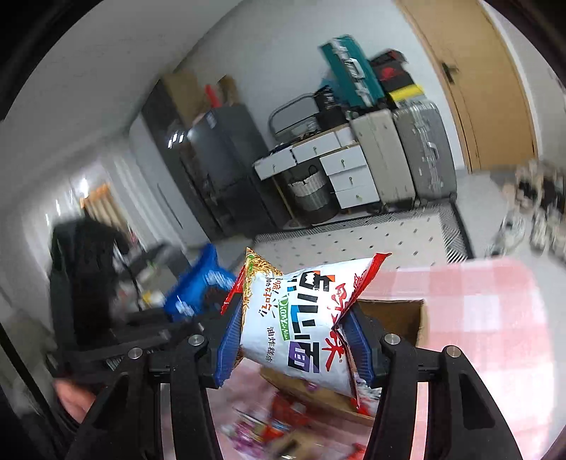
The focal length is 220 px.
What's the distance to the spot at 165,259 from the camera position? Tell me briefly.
1.75 m, roughly.
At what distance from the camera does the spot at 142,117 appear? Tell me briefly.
2.41 m from the camera.
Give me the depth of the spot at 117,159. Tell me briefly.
Approximately 2.68 m.
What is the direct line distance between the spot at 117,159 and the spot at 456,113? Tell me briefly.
Somewhere around 4.87 m.
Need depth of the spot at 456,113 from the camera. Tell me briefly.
Roughly 1.33 m.
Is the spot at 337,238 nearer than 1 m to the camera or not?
No.
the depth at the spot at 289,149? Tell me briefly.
About 1.86 m.
